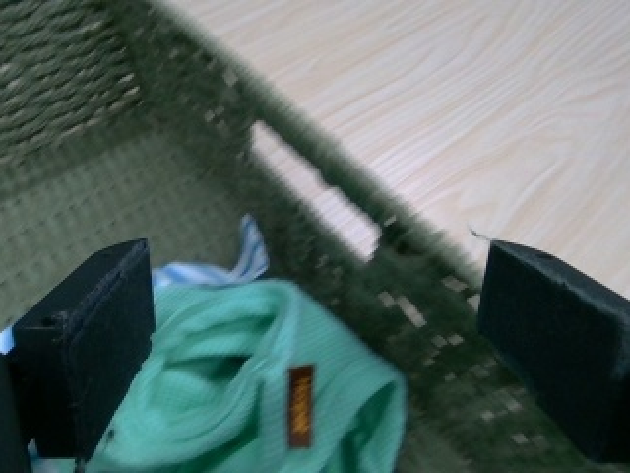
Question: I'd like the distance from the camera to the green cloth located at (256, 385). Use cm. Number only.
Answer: 16.3

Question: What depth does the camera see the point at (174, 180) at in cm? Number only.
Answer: 28.0

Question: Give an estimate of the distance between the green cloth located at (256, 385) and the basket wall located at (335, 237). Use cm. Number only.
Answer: 7.0

